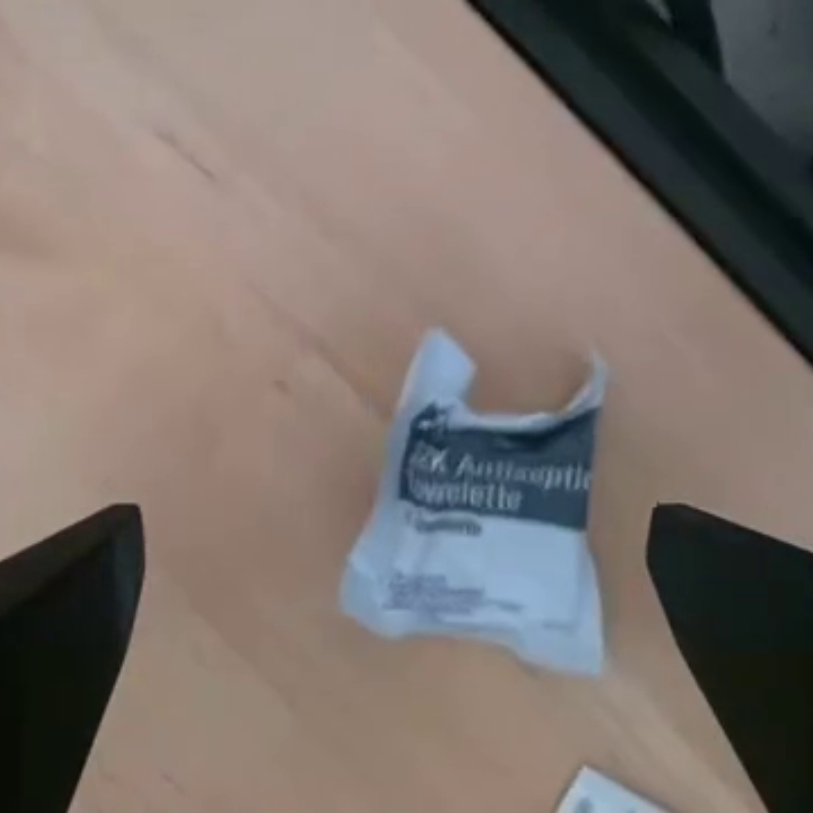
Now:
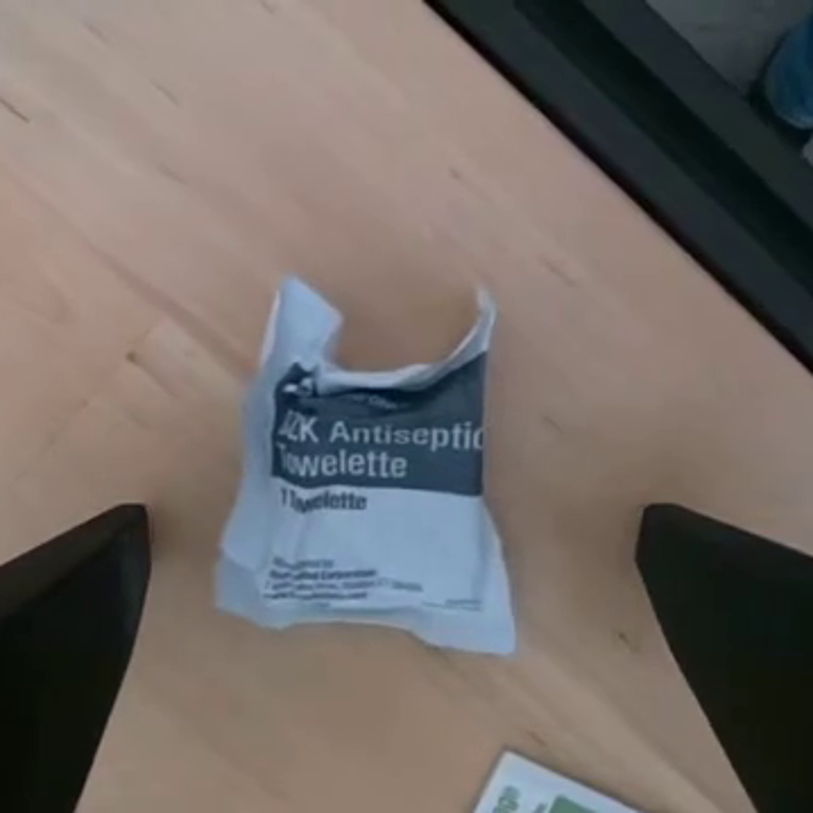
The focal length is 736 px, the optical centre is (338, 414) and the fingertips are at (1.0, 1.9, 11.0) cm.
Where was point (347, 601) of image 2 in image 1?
[456, 616]
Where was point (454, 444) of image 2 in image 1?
[565, 484]
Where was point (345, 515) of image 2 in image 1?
[462, 539]
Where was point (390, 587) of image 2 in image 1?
[496, 607]
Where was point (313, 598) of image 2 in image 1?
[426, 612]
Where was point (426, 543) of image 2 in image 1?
[531, 569]
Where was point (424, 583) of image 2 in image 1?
[526, 605]
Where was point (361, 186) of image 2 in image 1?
[494, 254]
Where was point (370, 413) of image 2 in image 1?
[494, 451]
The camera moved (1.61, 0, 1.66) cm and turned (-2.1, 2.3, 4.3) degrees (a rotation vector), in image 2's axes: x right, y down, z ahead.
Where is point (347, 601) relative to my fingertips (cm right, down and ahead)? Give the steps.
Same point in image 1: (456, 616)
Lens distortion: small
Corrected for the turn = (456, 616) rotated by (2.1, -2.3, -4.3) degrees = (439, 578)
Parallax in x = 439 - 347 = 92 px
Pixels from centre = 439 - 338 = 101 px
Depth = (focal length · move right - pixels from centre · move ahead) / parallax = (736 · 1.61 - 101 · 1.66) / 92 = (1184.96 - 167.66) / 92 = 1017.3 / 92 = 11.1 cm
Right of the camera = (x - centre x) · depth / focal length = (347 - 338) · 11.1 / 736 = 0.1 cm
Down from the camera = (y - centre y) · depth / focal length = (601 - 414) · 11.1 / 736 = 2.8 cm
Offset = (right, down, depth) - fingertips = (0.1, 2.8, 11.1) - (1.0, 1.9, 11.0) = (-0.9, 0.9, 0.1) cm
If I closed now, would that point be between the fingertips? yes
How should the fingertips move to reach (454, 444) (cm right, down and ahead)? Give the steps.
Same point in image 1: (565, 484)
Lens distortion: small
Corrected for the turn = (565, 484) rotated by (2.1, -2.3, -4.3) degrees = (536, 440)
Parallax in x = 536 - 454 = 82 px
Pixels from centre = 536 - 338 = 198 px
Depth = (focal length · move right - pixels from centre · move ahead) / parallax = (736 · 1.61 - 198 · 1.66) / 82 = (1184.96 - 328.68) / 82 = 856.28 / 82 = 10.4 cm
Right of the camera = (x - centre x) · depth / focal length = (454 - 338) · 10.4 / 736 = 1.6 cm
Down from the camera = (y - centre y) · depth / focal length = (444 - 414) · 10.4 / 736 = 0.4 cm
Offset = (right, down, depth) - fingertips = (1.6, 0.4, 10.4) - (1.0, 1.9, 11.0) = (0.6, -1.5, -0.6) cm
If I closed now, would that point be between the fingertips? maybe
